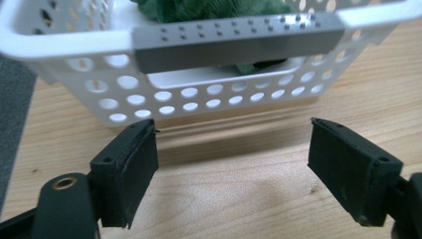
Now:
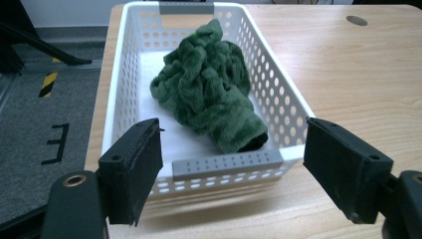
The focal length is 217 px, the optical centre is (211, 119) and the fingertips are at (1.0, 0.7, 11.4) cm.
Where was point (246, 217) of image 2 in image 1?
[269, 151]
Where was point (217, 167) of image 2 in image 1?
[221, 36]
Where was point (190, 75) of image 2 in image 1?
out of view
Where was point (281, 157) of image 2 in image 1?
[342, 23]
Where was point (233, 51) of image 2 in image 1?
out of view
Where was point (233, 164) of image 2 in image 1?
[252, 32]
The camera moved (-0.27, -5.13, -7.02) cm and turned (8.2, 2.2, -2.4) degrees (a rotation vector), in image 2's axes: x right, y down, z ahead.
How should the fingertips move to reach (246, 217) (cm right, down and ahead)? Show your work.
Match in image 1: (269, 151)
Lens distortion: small
Without the rotation = (269, 151) rotated by (-8.2, -2.2, 2.4) degrees = (260, 185)
Shift in y = 185 - 217 = -32 px
Pixels from centre = 185 - 119 = 66 px
Depth = (focal length × move down - pixels from centre × move ahead) / shift = (217 × (-5.13) - 66 × (-7.02)) / (-32) = (-1113.21 - (-463.32)) / (-32) = -649.89 / (-32) = 20.3 cm
Right of the camera = (x - centre x) × depth / focal length = (246 - 211) × 20.3 / 217 = 3.3 cm
Down from the camera = (y - centre y) × depth / focal length = (217 - 119) × 20.3 / 217 = 9.2 cm
From the fingertips = (right, down, depth) - fingertips = (3.3, 9.2, 20.3) - (1.0, 0.7, 11.4) = (2.3, 8.5, 8.9) cm
If I closed now, would that point be between the fingertips? no
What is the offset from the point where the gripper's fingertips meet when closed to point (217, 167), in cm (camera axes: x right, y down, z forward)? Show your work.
Match in image 1: (221, 36)
Lens distortion: small
Without the rotation = (221, 36) rotated by (-8.2, -2.2, 2.4) degrees = (215, 70)
Shift in y = 70 - 167 = -97 px
Pixels from centre = 70 - 119 = -49 px
Depth = (focal length × move down - pixels from centre × move ahead) / shift = (217 × (-5.13) - (-49) × (-7.02)) / (-97) = (-1113.21 - 343.98) / (-97) = -1457.19 / (-97) = 15.0 cm
Right of the camera = (x - centre x) × depth / focal length = (217 - 211) × 15.0 / 217 = 0.4 cm
Down from the camera = (y - centre y) × depth / focal length = (167 - 119) × 15.0 / 217 = 3.3 cm
From the fingertips = (right, down, depth) - fingertips = (0.4, 3.3, 15.0) - (1.0, 0.7, 11.4) = (-0.6, 2.6, 3.6) cm
If I closed now, would that point be between the fingertips? no
